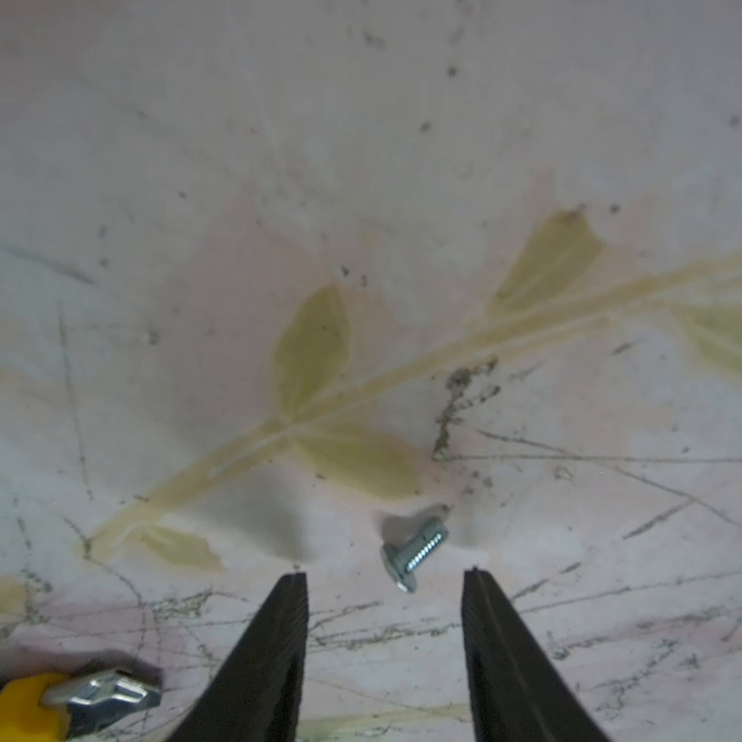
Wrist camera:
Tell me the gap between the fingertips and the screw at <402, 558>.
0.010m in a straight line.
